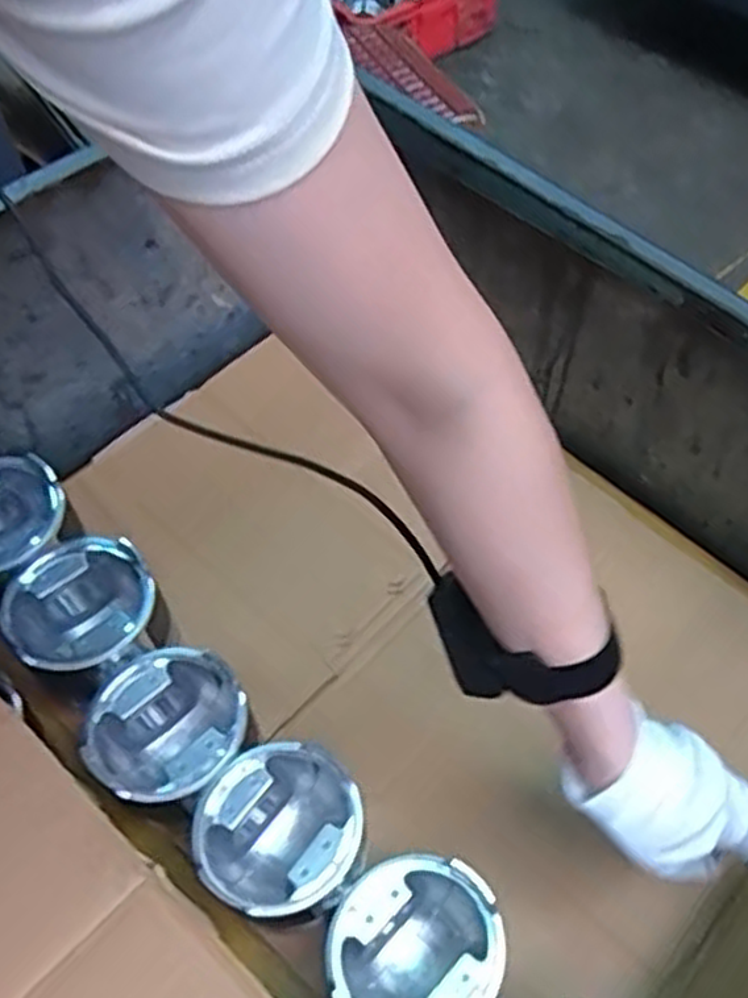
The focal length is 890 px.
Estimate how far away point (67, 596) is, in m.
0.589
